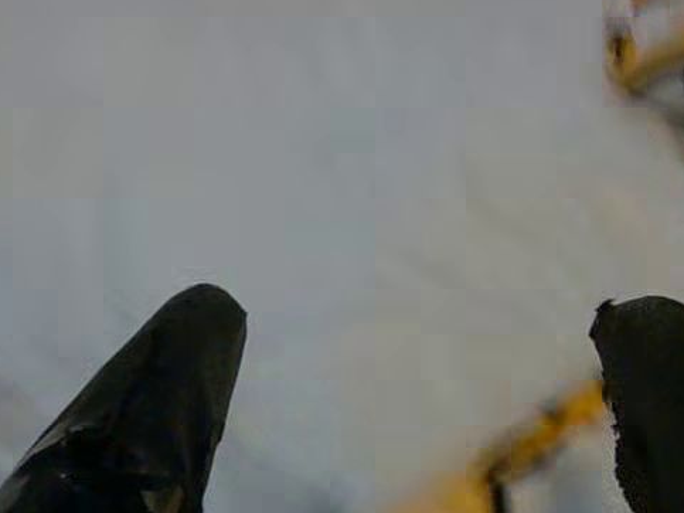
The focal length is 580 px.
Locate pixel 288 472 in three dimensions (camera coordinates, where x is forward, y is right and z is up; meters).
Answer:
(0.190, -0.018, -0.071)

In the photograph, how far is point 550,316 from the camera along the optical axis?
0.709ft

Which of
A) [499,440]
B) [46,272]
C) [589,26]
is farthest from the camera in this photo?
[589,26]

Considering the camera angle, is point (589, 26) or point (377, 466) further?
point (589, 26)

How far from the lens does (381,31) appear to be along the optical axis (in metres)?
0.31

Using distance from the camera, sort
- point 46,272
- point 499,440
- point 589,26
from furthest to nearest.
point 589,26 → point 46,272 → point 499,440

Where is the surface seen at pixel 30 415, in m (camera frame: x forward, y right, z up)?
(0.210, -0.110, -0.057)

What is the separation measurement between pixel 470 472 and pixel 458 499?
0.01m

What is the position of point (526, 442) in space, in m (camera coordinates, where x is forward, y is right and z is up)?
(0.175, 0.057, -0.058)

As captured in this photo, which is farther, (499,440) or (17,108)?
(17,108)

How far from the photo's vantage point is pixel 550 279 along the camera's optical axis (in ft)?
0.74

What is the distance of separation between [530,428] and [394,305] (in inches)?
2.63

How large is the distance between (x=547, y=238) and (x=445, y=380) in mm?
79

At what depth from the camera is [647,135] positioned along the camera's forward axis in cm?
26.8

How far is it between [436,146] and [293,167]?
6.7 centimetres

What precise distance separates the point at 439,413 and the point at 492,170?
117 mm

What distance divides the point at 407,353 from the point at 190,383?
0.463 feet

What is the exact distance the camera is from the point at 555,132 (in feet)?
0.89

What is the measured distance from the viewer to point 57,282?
228 millimetres

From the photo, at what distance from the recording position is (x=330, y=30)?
31.3 cm

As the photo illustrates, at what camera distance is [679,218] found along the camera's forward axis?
240 mm

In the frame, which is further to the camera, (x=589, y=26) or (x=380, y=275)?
(x=589, y=26)

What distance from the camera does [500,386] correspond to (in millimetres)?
200
